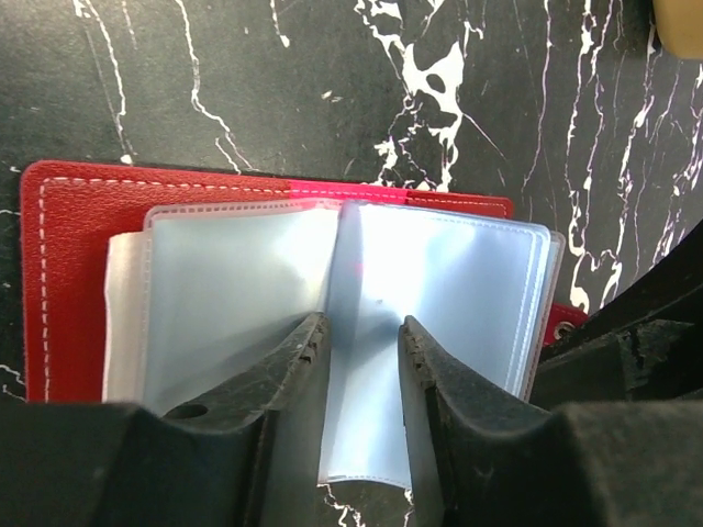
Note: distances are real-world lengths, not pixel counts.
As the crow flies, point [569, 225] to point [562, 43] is 8.9 cm.
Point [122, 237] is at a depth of 10.3 cm.
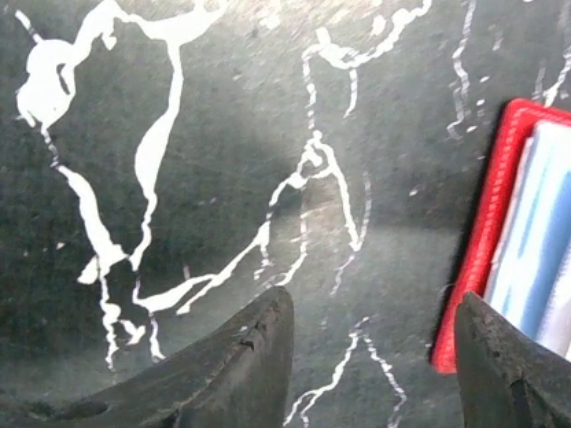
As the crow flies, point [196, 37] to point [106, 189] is 4.6 cm.
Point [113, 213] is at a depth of 16.5 cm.
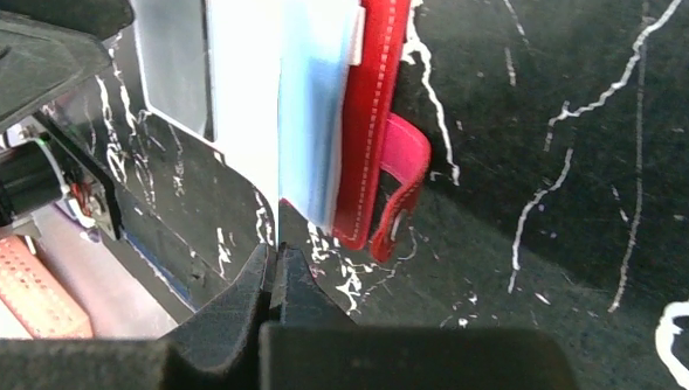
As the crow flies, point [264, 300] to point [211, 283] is 26.1 cm.
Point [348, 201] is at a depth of 19.4 cm.
